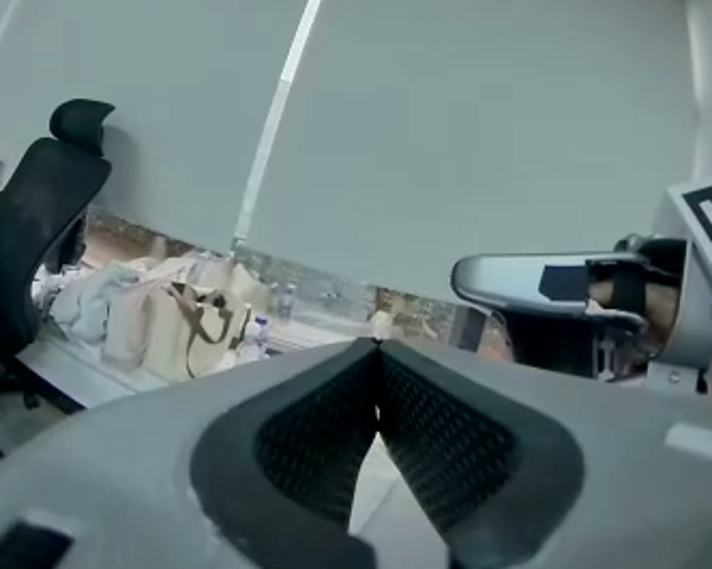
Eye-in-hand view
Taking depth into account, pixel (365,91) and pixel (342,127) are 6 inches apart.
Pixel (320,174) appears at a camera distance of 40 inches.
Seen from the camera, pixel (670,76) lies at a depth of 35 inches.
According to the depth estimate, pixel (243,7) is 34 inches from the camera.
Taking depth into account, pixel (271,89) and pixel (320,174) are 14 inches apart.
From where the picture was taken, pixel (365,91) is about 37 inches away.
